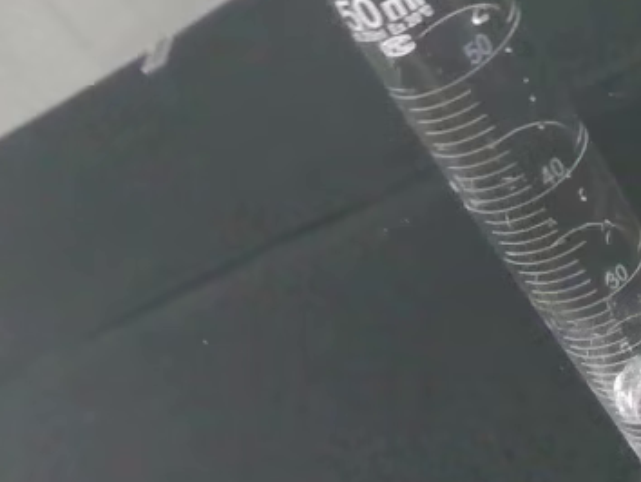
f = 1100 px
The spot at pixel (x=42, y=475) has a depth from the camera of 49.0 centimetres.
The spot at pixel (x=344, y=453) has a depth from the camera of 38.3 centimetres.
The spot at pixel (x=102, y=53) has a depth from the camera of 101.6 centimetres.
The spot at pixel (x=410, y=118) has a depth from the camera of 20.5 centimetres.
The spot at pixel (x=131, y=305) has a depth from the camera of 55.7 centimetres.
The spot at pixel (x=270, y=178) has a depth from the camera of 57.0 centimetres.
